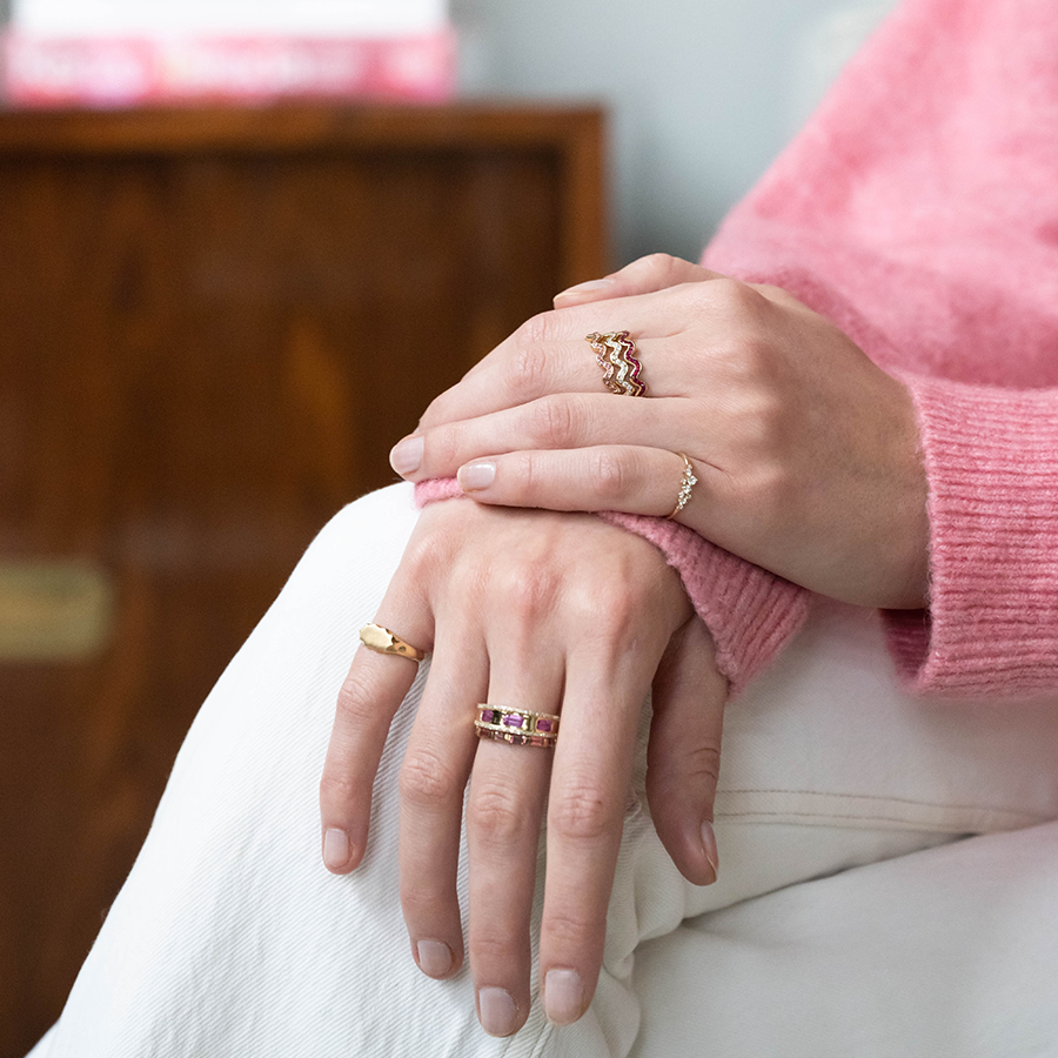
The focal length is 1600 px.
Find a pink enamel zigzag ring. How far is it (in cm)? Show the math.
Position in the image: (617, 362)
Endpoints: (596, 332), (635, 395)
Apparent size = √((635 − 596)² + (395 − 332)²) = 74 px
Physical size ≈ 1.9 cm
Depth = focal length × physical size ÷ apparent size = 1600 × 1.9 ÷ 74 = 41.1 cm
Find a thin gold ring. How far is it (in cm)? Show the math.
Position in the image: (388, 643)
Endpoints: (360, 630), (423, 657)
Apparent size = √((423 − 360)² + (657 − 630)²) = 69 px
Physical size ≈ 1.7 cm
Depth = focal length × physical size ÷ apparent size = 1600 × 1.7 ÷ 69 = 39.4 cm
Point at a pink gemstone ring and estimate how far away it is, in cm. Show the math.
Position in the image: (516, 725)
Endpoints: (475, 720), (557, 731)
Apparent size = √((557 − 475)² + (731 − 720)²) = 83 px
Physical size ≈ 2.0 cm
Depth = focal length × physical size ÷ apparent size = 1600 × 2.0 ÷ 83 = 38.6 cm
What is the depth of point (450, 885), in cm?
38.2
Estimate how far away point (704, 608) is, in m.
0.40
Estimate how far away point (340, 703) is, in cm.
39.0
